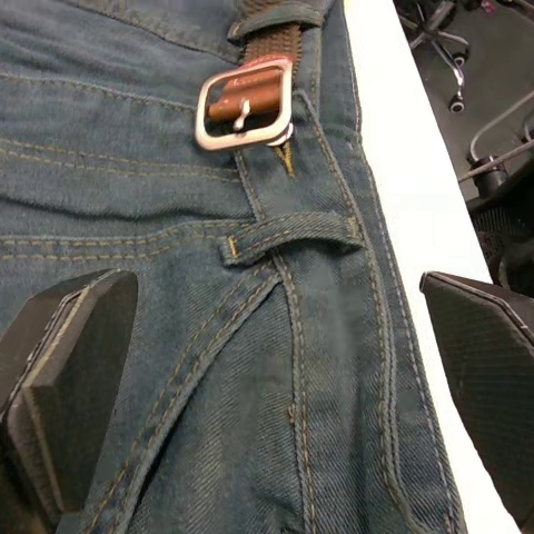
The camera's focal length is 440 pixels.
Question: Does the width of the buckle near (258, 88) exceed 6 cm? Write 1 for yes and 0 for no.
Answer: 0

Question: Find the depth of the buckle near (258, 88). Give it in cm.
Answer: From the viewpoint of this photo, the buckle near (258, 88) is 18.9 cm away.

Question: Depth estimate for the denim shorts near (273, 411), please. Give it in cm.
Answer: The range from the camera to the denim shorts near (273, 411) is 13.5 cm.

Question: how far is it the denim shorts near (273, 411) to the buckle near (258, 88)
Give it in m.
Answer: The vector from the denim shorts near (273, 411) to the buckle near (258, 88) has a length of 0.133 m.

